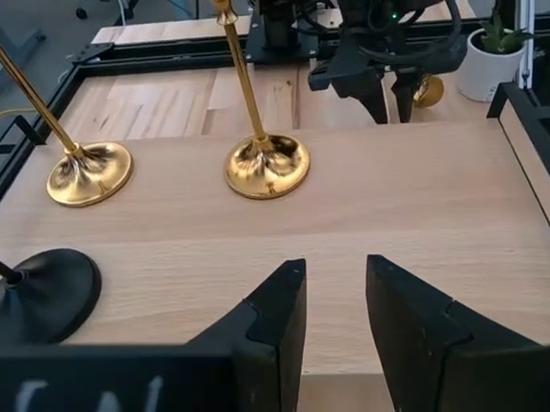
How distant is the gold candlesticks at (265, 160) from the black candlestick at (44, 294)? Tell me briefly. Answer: About 0.165 m, straight-line.
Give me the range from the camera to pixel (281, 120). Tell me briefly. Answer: About 0.555 m from the camera.
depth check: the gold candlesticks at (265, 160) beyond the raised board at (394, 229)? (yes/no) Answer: Yes
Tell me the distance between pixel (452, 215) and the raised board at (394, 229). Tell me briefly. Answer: Estimated: 0.041 m.
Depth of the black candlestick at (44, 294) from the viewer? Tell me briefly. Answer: Roughly 0.232 m from the viewpoint.
